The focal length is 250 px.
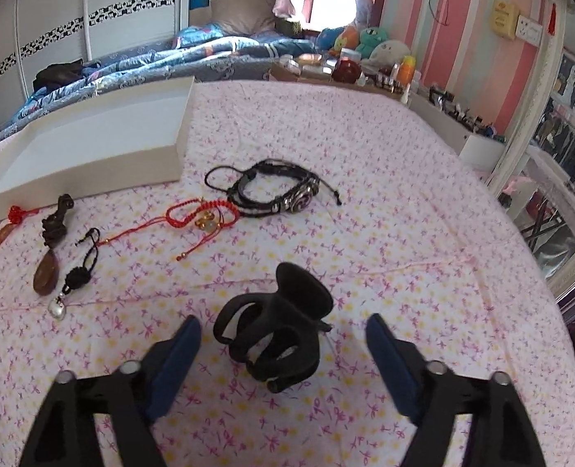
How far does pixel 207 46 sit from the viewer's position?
1.037m

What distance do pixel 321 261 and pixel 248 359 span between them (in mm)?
81

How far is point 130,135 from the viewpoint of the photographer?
24.3cm

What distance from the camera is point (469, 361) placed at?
0.120m

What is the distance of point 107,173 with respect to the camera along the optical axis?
6.43 inches

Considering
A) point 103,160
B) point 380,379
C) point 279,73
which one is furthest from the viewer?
point 279,73

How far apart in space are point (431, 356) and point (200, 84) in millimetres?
495

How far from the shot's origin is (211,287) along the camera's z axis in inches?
5.45

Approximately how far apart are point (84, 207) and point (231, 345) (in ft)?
0.592

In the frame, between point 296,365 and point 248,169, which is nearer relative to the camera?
point 296,365

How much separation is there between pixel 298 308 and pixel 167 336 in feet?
0.240

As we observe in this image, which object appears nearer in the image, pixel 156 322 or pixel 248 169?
pixel 156 322

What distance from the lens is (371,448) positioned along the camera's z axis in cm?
8.7

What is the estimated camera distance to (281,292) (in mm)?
109

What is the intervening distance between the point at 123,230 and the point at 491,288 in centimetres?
29.9

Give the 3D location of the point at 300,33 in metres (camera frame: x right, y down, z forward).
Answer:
(0.109, -1.554, 1.514)

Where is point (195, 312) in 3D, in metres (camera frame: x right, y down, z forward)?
(-0.050, 0.043, 0.127)

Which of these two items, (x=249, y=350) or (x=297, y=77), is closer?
(x=249, y=350)

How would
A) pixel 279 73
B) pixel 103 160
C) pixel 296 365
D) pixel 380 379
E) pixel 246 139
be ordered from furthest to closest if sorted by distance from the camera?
pixel 279 73
pixel 246 139
pixel 103 160
pixel 380 379
pixel 296 365

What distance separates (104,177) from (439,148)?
42.4 centimetres

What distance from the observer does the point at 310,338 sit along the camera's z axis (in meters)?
0.097

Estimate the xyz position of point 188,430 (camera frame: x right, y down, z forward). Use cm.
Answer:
(-4.6, 9.1, 8.5)

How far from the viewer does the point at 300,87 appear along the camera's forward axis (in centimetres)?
40.3
